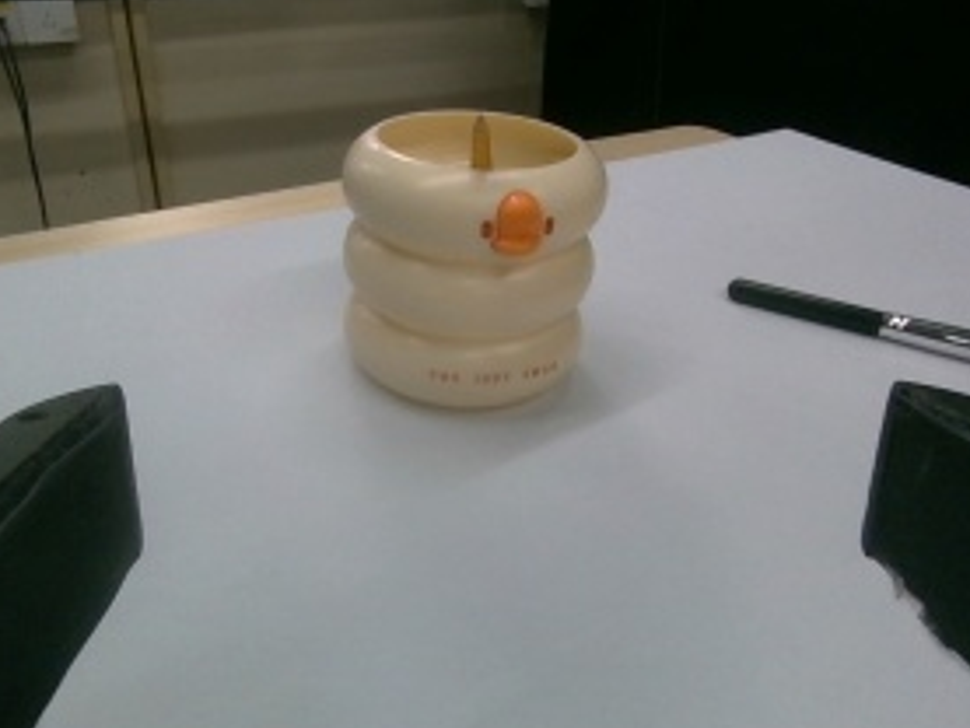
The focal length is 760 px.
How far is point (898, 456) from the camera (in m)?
0.076
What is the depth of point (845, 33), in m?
1.142
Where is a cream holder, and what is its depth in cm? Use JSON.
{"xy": [470, 187], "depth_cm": 25.8}
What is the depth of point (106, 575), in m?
0.080
